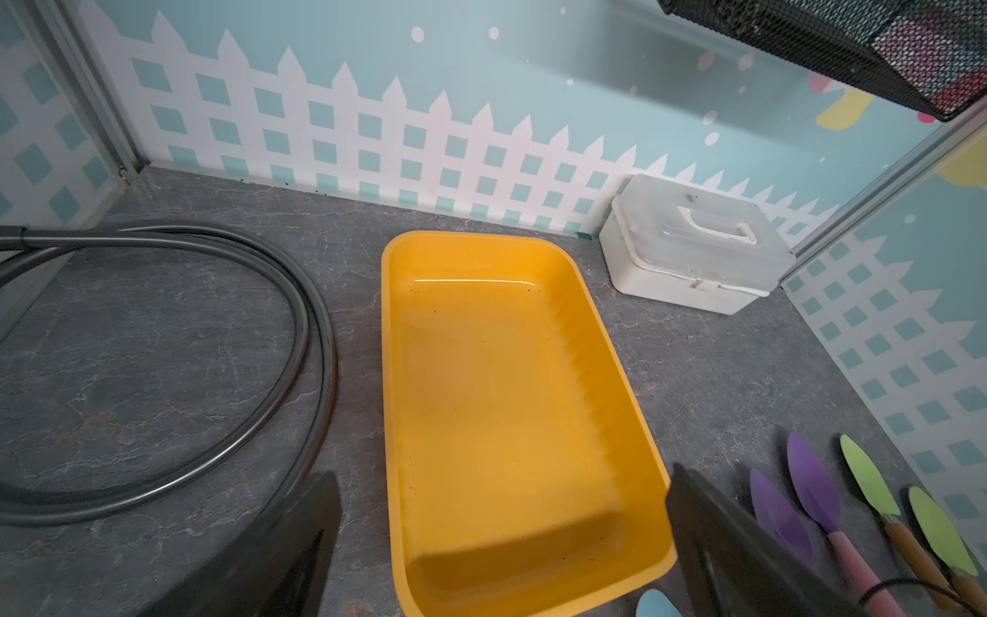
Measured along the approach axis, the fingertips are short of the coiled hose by 305 mm.
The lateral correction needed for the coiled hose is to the left.
